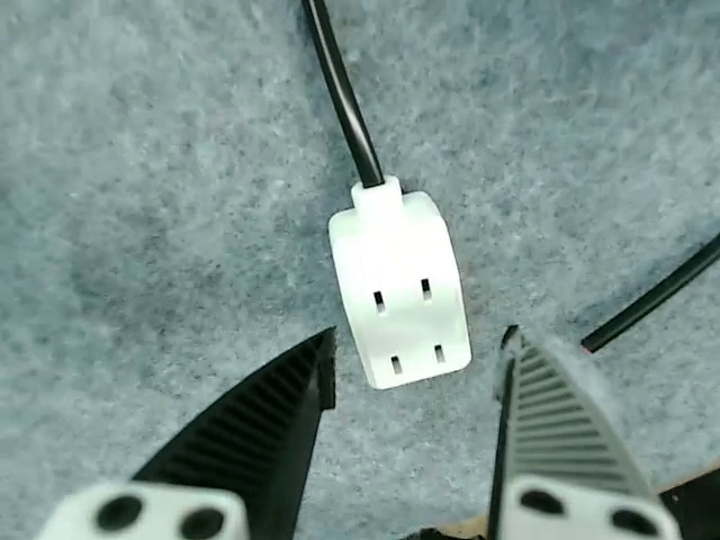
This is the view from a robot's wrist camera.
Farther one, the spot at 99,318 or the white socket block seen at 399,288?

The spot at 99,318.

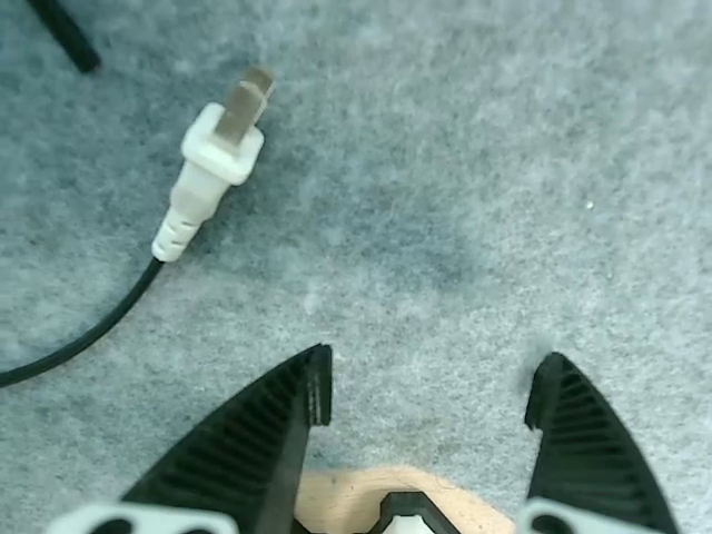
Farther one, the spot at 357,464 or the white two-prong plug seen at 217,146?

The spot at 357,464.

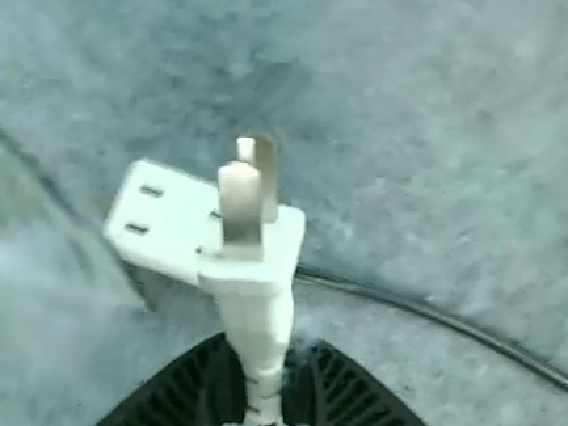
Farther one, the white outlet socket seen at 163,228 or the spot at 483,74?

The spot at 483,74.

